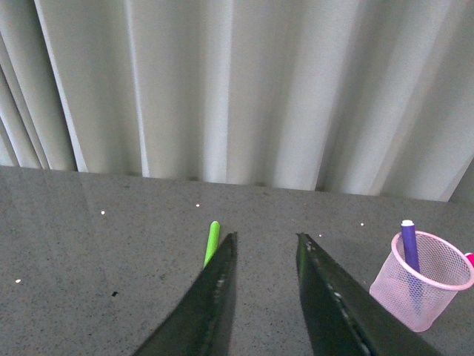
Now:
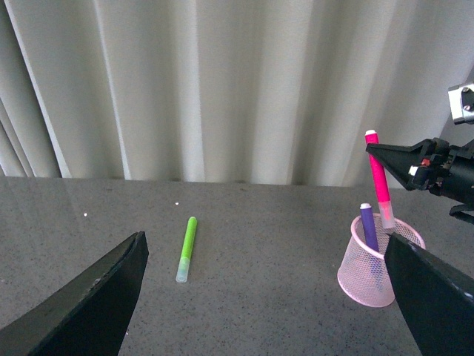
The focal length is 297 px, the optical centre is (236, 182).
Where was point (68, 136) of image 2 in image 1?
[87, 129]
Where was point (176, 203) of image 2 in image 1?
[197, 205]
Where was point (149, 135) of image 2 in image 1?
[171, 132]
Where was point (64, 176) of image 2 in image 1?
[80, 170]
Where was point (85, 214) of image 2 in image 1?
[102, 212]
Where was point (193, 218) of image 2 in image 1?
[216, 222]
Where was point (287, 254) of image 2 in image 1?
hidden
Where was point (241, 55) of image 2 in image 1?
[274, 53]
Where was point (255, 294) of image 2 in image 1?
[284, 310]
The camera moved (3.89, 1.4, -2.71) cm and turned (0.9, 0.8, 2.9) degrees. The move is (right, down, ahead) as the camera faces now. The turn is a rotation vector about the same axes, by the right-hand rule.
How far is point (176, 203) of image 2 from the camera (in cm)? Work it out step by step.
In image 1: (197, 205)
Lens distortion: small
Without the rotation = (197, 205) rotated by (-0.9, -0.8, -2.9) degrees = (194, 212)
Shift in x = 194 - 176 = 18 px
Pixels from centre = 194 - 236 = -42 px
Depth = (focal length · move right - pixels from centre · move ahead) / shift = (297 · 3.89 - (-42) · (-2.71)) / 18 = (1155.33 - 113.82) / 18 = 1041.51 / 18 = 57.9 cm
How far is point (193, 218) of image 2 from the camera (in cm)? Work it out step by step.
In image 1: (216, 222)
Lens distortion: small
Without the rotation = (216, 222) rotated by (-0.9, -0.8, -2.9) degrees = (214, 228)
Shift in x = 214 - 193 = 21 px
Pixels from centre = 214 - 236 = -22 px
Depth = (focal length · move right - pixels from centre · move ahead) / shift = (297 · 3.89 - (-22) · (-2.71)) / 21 = (1155.33 - 59.62) / 21 = 1095.71 / 21 = 52.2 cm
